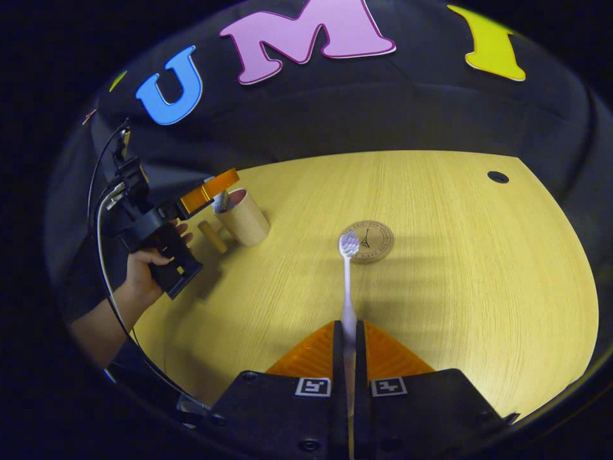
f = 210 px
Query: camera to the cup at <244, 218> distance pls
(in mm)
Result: About 353 millimetres from the camera.
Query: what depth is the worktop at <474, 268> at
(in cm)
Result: Roughly 20.5 centimetres.
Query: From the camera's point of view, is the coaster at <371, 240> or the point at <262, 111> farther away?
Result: The point at <262, 111> is more distant.
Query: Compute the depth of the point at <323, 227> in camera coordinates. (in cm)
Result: Approximately 36.4 centimetres.
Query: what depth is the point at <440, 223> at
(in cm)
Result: Around 27.8 centimetres.
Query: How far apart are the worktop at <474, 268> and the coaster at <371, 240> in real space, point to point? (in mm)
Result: Around 164 millimetres.
